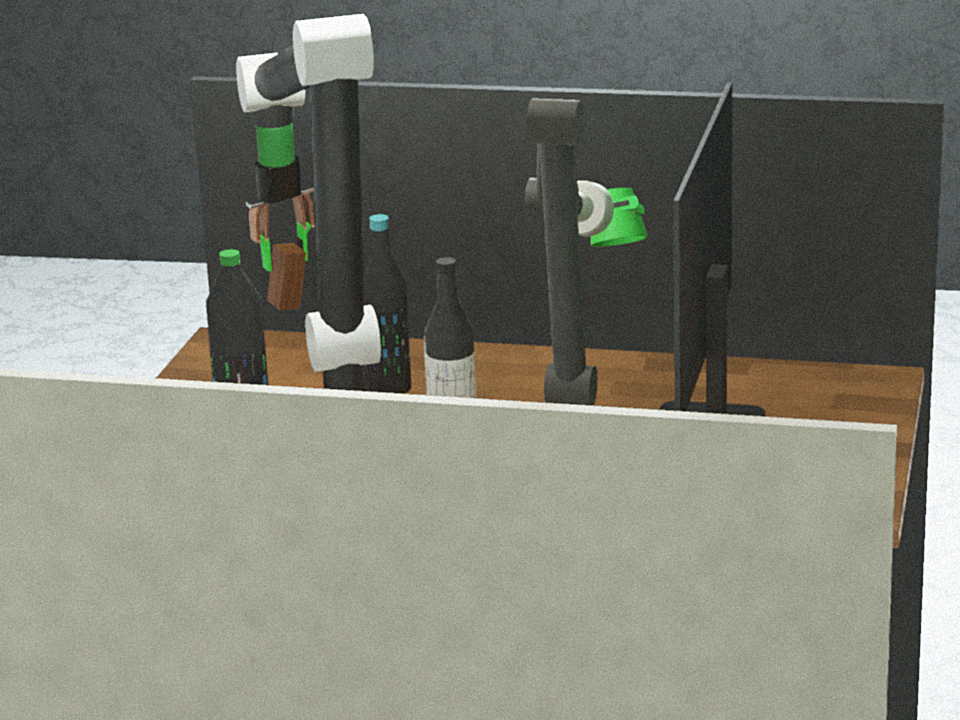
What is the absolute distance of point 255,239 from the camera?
4.032 metres

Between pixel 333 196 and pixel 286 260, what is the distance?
0.616 m

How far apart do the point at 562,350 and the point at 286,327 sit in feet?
3.013

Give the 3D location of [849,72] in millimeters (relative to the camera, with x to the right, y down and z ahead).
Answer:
(1019, -793, 6493)

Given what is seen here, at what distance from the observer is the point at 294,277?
4086mm

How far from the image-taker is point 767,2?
6460 mm

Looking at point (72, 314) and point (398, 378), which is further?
point (72, 314)

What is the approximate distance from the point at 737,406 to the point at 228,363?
0.815 m

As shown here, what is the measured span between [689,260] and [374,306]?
2.116 ft

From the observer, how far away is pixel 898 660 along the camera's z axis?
424.2cm

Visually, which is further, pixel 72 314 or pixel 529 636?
pixel 72 314

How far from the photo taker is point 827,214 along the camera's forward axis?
393.8 centimetres

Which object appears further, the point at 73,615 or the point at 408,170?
the point at 408,170

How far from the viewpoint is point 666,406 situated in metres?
3.785

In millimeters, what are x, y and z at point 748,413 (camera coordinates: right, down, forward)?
(428, 85, 3749)

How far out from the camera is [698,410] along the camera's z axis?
376.7 centimetres

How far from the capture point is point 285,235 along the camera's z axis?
164.80 inches
